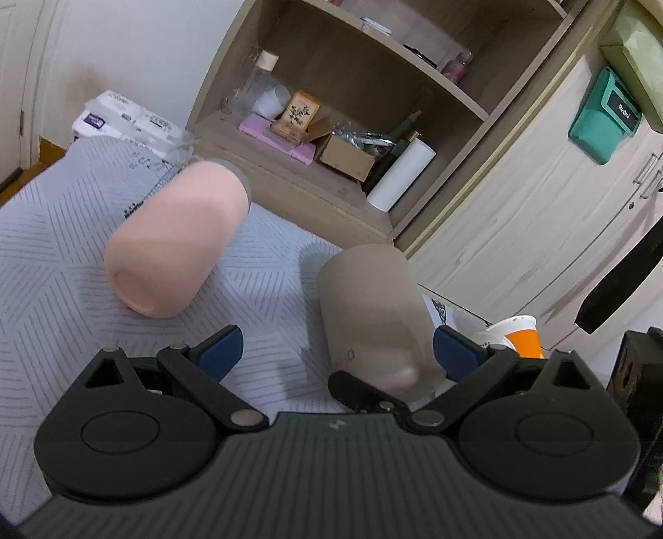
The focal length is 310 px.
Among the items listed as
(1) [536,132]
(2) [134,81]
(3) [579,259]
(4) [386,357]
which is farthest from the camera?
(2) [134,81]

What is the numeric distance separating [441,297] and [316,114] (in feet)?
1.780

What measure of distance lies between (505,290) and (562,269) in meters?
0.165

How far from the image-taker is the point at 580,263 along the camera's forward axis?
0.597 metres

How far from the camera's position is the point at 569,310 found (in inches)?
27.97

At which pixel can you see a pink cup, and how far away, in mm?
[178,239], 143 mm

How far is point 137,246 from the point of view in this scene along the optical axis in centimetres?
12.7

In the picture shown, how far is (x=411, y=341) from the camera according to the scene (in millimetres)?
171

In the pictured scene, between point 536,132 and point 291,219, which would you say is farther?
point 291,219

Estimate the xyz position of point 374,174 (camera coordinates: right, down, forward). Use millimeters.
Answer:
(89, -182, 680)

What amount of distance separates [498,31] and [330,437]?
0.853 m

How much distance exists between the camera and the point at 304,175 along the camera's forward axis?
1.961ft

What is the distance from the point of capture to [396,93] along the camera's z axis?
700 mm

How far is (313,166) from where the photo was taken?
64.1 cm

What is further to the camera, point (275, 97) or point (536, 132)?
point (275, 97)

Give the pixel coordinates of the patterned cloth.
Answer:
(54, 257)

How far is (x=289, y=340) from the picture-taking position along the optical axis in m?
0.211

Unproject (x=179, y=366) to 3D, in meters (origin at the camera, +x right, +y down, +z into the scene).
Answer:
(-0.046, 0.033, 0.078)

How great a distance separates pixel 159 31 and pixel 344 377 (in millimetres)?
1012
